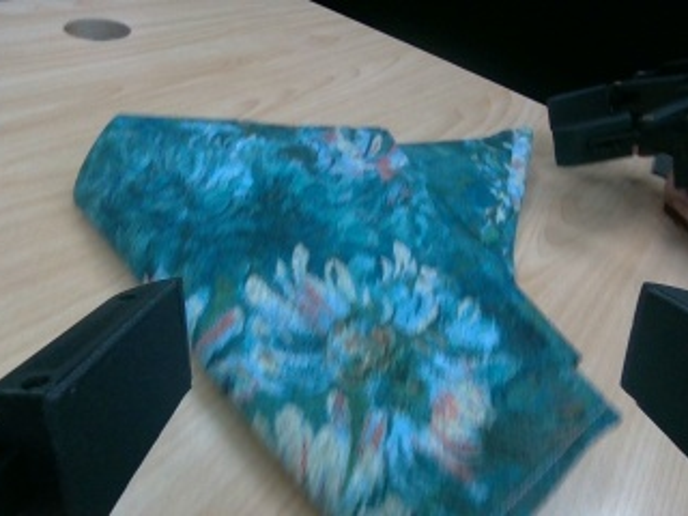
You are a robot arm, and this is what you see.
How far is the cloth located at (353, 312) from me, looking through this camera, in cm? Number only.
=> 17.6
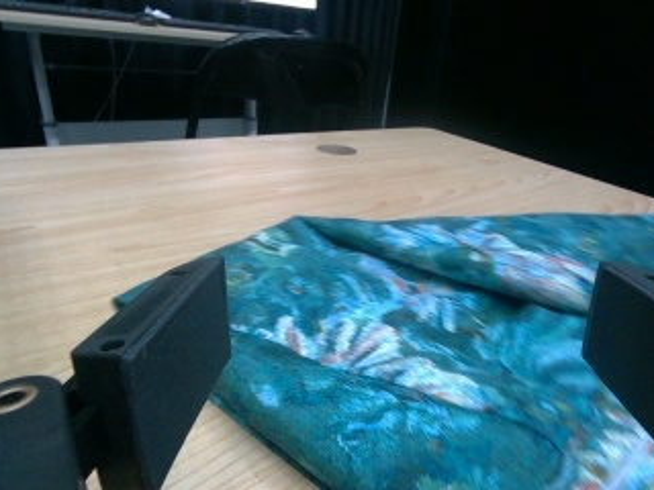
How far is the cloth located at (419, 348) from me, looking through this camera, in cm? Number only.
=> 19.9
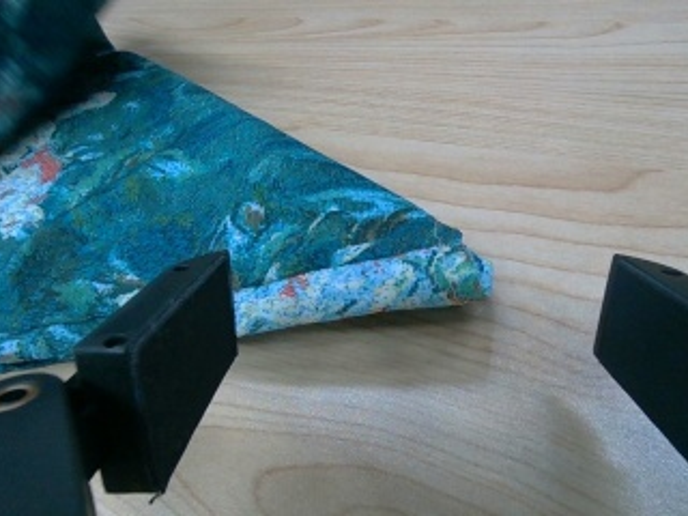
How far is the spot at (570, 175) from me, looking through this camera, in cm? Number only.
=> 15.3
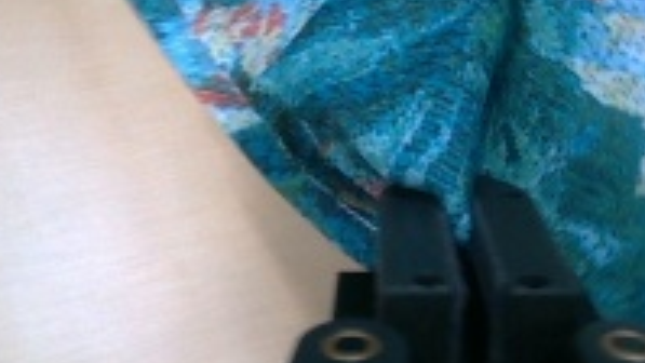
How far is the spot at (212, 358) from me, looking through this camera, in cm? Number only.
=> 11.5
